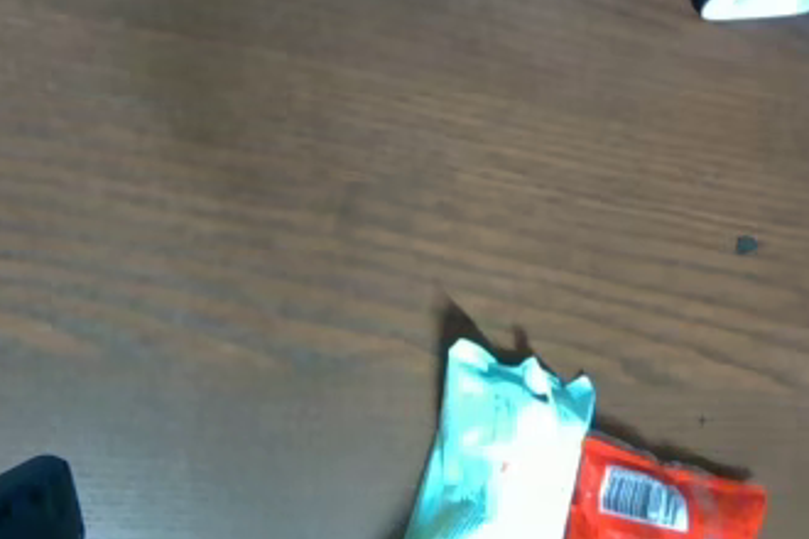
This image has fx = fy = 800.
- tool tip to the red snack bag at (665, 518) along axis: 20 cm
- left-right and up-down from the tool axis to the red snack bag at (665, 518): right by 10 cm; down by 21 cm
